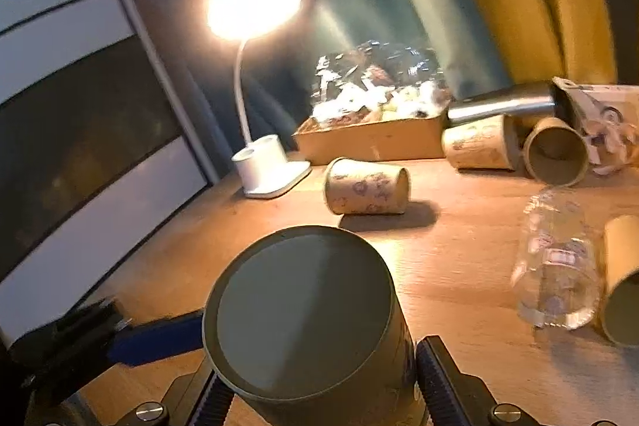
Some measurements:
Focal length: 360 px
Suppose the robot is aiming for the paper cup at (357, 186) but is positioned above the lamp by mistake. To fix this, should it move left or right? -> right
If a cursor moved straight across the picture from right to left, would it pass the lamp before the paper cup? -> no
